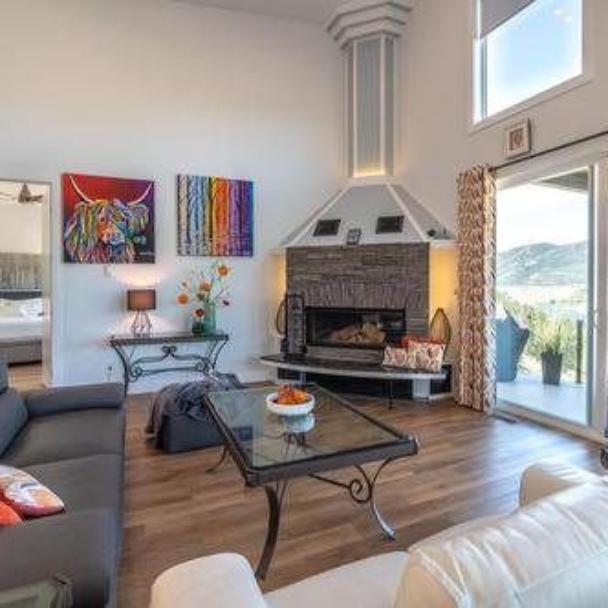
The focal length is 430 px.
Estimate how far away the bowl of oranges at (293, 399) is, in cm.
245.8
